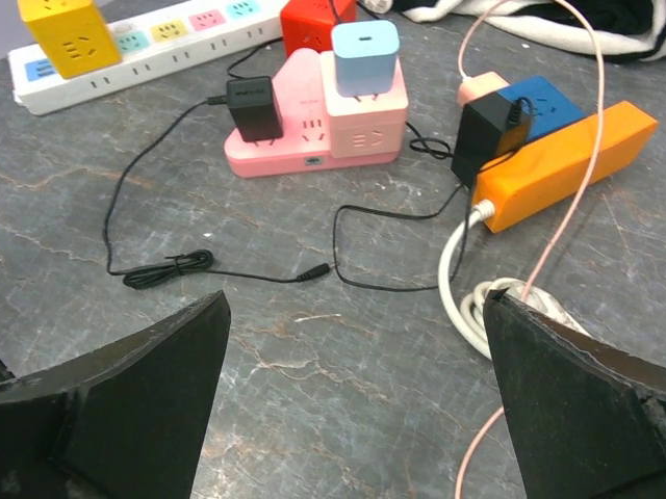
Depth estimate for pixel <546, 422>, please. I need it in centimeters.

9.7

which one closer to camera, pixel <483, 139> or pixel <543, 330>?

pixel <543, 330>

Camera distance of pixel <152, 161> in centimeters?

42.3

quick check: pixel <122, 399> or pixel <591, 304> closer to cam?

pixel <122, 399>

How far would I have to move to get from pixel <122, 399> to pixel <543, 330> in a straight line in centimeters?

9.1

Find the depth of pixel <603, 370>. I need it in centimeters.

7.9

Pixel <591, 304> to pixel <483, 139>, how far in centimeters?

14.4

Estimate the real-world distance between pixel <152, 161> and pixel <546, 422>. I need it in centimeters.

40.7

